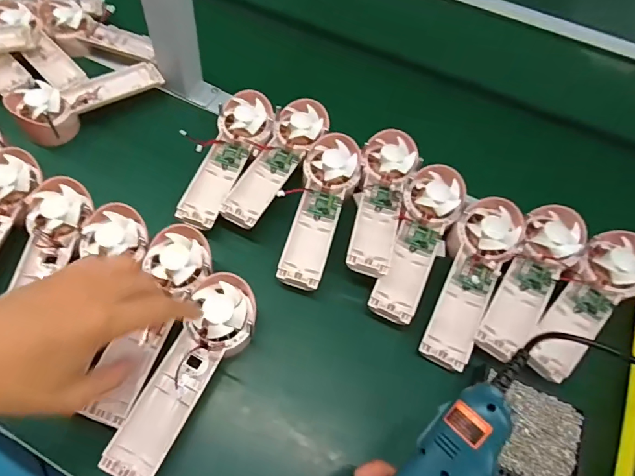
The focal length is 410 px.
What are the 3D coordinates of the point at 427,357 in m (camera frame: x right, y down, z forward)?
(0.100, 0.109, 0.390)

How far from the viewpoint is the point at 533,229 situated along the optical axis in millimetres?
448

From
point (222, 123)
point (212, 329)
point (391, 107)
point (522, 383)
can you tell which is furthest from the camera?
point (391, 107)

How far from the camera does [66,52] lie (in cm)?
53.0

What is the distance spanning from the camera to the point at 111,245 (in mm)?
368

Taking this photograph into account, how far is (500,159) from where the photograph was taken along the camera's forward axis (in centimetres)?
112.5

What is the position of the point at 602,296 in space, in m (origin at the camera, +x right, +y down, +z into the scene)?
(0.275, 0.056, 0.426)

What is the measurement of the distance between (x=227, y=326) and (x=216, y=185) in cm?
17.2

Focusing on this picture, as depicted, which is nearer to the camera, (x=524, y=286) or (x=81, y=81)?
(x=524, y=286)

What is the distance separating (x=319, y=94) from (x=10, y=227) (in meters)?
0.871

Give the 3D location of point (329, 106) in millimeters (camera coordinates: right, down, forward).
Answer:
(30, -354, 1120)

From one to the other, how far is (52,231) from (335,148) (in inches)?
11.81

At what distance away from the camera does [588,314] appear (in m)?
0.419

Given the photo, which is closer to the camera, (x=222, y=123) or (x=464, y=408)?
(x=464, y=408)

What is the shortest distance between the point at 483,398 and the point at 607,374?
179mm

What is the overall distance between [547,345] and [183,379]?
331mm

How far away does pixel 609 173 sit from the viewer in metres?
0.944

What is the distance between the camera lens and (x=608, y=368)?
389 mm

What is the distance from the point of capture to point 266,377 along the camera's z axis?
37.5 centimetres

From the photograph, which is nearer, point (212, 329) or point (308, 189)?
point (212, 329)

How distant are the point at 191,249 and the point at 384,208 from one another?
0.206m

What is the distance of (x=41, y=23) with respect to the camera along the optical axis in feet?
1.691

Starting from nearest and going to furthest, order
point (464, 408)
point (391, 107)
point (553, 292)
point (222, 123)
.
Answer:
point (464, 408), point (553, 292), point (222, 123), point (391, 107)
